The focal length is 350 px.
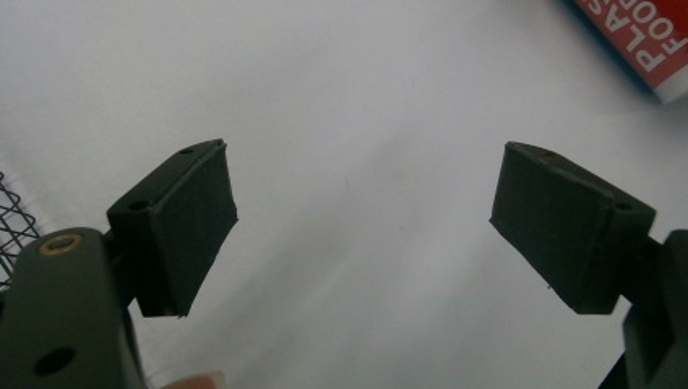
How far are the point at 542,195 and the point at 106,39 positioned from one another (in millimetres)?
212

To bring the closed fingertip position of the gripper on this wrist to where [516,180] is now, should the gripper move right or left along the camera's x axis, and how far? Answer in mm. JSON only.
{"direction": "right", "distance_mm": 42}

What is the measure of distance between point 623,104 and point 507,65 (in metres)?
0.069

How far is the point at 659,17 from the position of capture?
0.595 ft

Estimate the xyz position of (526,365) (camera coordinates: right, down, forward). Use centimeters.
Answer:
(7.6, 7.2, 14.6)

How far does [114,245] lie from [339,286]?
0.312 ft

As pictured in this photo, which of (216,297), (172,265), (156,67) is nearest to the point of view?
(172,265)

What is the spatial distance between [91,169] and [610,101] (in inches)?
10.57

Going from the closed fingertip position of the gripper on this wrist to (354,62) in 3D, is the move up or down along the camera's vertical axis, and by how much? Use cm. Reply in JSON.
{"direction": "up", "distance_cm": 6.6}

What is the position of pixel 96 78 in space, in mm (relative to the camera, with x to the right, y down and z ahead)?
(-122, -57, 172)

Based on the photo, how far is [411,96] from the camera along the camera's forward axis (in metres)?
0.184

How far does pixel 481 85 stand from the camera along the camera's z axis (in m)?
0.191

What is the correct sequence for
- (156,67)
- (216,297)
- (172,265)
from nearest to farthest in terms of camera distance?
(172,265), (216,297), (156,67)

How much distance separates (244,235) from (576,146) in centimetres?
17.4

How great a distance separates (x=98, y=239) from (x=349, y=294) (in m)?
0.101

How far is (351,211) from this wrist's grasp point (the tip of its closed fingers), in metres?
0.055

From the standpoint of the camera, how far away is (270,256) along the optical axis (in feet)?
0.496

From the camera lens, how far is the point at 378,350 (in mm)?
144

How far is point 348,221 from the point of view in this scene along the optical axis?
160 mm

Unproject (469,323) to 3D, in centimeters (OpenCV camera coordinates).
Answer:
(5.4, 5.5, 15.0)

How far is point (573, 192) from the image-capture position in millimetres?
77

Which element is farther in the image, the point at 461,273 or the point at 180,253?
the point at 461,273

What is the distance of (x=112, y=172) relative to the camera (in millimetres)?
157

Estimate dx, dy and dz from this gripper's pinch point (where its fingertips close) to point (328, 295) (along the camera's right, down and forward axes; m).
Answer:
(-0.011, 0.047, 0.041)

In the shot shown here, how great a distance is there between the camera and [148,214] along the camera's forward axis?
6.9 centimetres

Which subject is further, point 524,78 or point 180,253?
point 524,78
